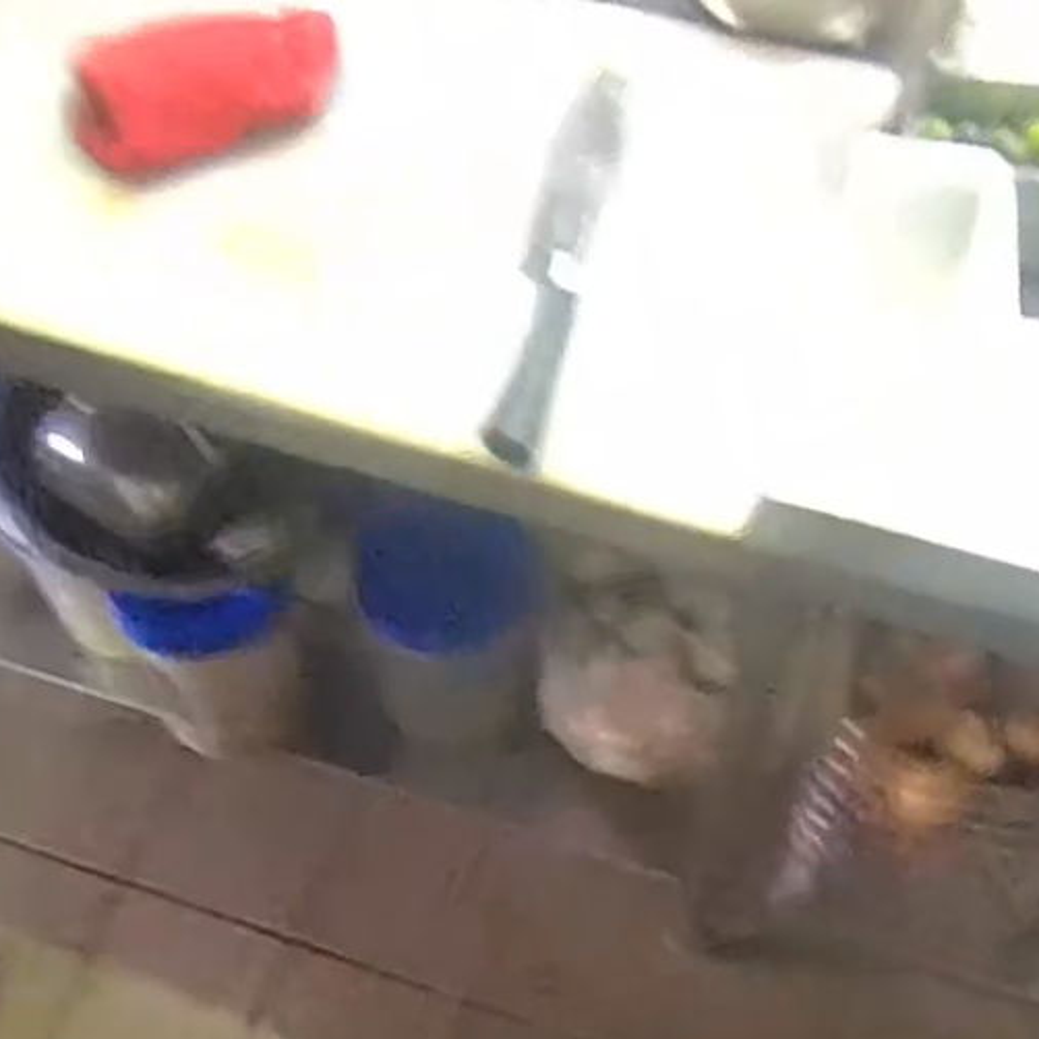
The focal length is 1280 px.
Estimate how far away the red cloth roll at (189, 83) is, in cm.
72.2
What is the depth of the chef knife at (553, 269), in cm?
68.0
